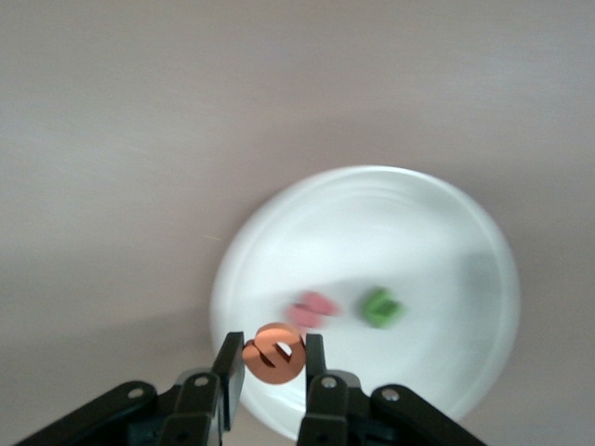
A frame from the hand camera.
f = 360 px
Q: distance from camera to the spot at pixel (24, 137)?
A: 22.7 centimetres
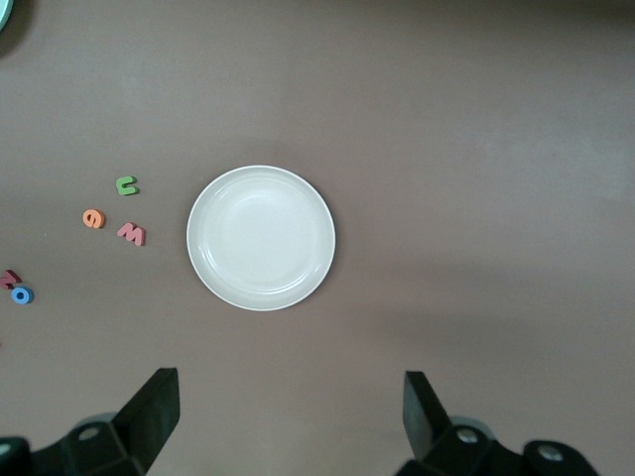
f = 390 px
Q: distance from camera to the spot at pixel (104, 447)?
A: 10.1 centimetres
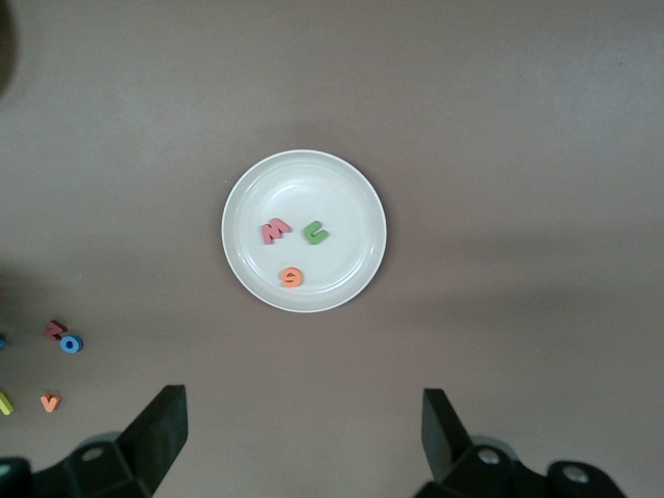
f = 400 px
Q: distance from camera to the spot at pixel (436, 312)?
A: 52.3 centimetres
